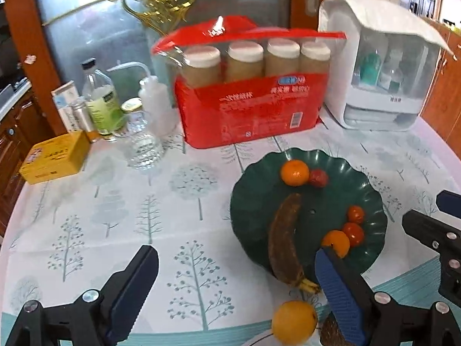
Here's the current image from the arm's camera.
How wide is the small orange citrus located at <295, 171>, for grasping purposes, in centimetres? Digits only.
4.7

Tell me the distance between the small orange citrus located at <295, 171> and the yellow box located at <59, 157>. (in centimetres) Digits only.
47.5

